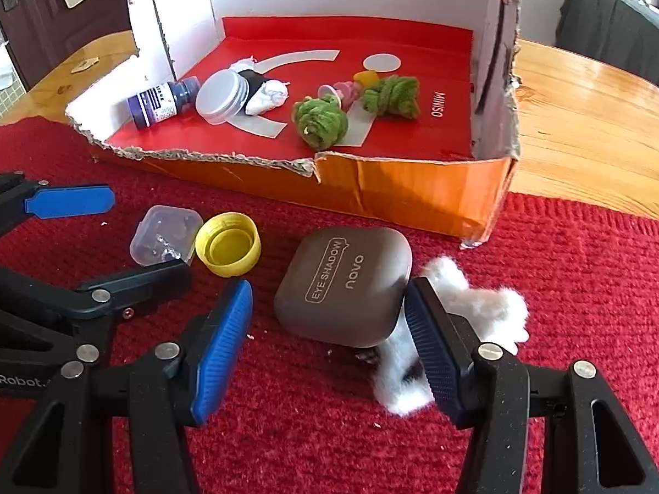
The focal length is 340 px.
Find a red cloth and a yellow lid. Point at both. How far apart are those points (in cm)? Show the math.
Red cloth: pixel (305, 471), depth ≈ 9.4 cm
Yellow lid: pixel (226, 242), depth ≈ 16.0 cm
Offset in the image plane ≈ 8.8 cm
Depth offset = 16.0 - 9.4 = 6.6 cm
Total distance = √(offset in the image plane² + depth offset²) = √(8.8² + 6.6²) = 11.0 cm
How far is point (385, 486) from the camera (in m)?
0.087
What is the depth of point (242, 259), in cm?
14.4
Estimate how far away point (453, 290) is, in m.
0.121
